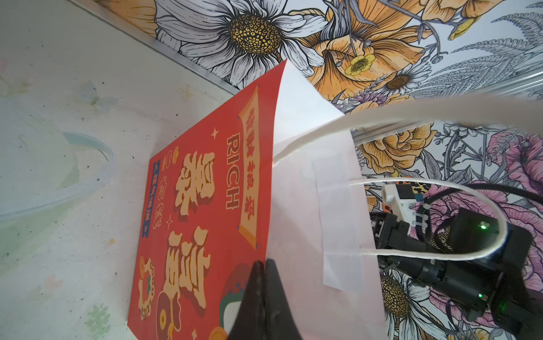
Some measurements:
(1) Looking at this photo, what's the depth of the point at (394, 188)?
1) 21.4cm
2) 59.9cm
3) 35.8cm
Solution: 3
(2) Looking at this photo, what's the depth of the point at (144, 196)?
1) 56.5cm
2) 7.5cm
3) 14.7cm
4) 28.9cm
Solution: 4
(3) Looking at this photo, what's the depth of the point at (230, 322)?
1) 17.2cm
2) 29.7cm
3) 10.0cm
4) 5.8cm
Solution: 3
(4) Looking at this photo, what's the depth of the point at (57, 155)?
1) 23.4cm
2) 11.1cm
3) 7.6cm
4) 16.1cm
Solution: 1
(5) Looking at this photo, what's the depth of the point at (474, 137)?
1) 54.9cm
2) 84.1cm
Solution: 1
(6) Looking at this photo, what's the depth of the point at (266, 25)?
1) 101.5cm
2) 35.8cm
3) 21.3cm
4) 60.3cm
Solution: 2
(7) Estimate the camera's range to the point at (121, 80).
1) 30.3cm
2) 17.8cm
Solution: 1
